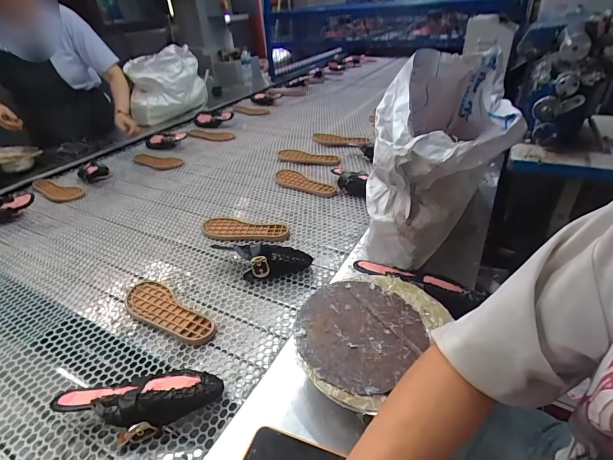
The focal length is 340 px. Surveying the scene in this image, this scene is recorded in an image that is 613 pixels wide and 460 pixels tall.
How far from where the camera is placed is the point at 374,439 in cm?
29.2

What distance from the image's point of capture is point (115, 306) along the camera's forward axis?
681 mm

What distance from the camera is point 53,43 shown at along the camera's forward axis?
3.610 ft

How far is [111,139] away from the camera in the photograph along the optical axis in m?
1.315

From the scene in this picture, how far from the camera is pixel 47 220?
946mm

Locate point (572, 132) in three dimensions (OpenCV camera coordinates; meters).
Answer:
(0.751, -0.274, 0.969)

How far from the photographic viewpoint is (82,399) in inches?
18.24

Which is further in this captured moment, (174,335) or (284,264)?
(284,264)

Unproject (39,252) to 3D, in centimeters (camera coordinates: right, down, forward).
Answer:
(-64.2, 5.5, 82.5)

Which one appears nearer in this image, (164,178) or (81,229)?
(81,229)

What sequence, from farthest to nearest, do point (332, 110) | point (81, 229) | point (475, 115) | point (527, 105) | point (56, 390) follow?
point (332, 110), point (527, 105), point (81, 229), point (475, 115), point (56, 390)

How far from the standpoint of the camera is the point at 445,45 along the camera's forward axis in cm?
176.4

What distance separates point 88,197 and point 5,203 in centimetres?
19.0

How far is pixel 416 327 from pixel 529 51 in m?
0.931

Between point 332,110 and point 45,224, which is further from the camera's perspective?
point 332,110

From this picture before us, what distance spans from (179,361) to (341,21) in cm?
198.5

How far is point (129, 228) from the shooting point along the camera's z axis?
2.950 ft

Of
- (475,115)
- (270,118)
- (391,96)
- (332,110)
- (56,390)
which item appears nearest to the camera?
(56,390)

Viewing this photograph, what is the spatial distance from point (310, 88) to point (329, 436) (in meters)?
1.898

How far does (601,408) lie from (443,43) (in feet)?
6.373

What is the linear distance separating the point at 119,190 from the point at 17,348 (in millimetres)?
593

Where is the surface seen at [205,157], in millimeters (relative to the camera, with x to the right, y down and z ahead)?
(-373, -268, 1269)

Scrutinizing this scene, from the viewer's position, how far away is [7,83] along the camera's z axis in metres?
1.167
